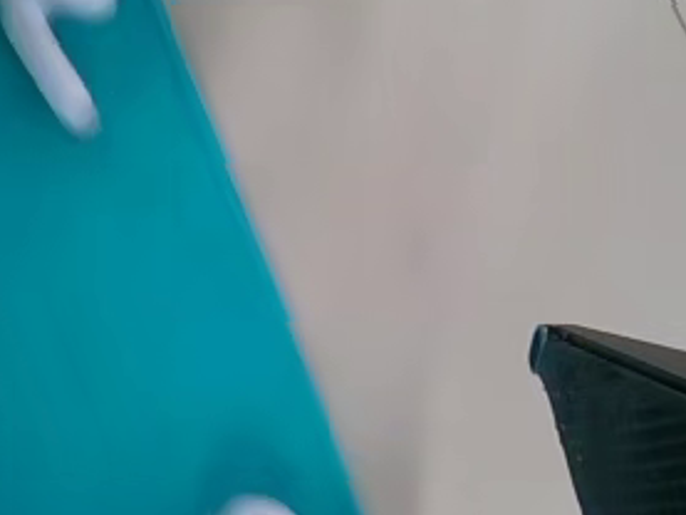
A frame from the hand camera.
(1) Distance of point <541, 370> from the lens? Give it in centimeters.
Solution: 11.0 cm
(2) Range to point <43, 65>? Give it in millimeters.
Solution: 170 mm
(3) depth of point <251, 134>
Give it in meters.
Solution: 0.195 m
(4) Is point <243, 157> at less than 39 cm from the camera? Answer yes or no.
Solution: yes
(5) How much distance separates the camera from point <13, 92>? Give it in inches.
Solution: 6.8 in
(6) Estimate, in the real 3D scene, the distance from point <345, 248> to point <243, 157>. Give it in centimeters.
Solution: 2.8 cm
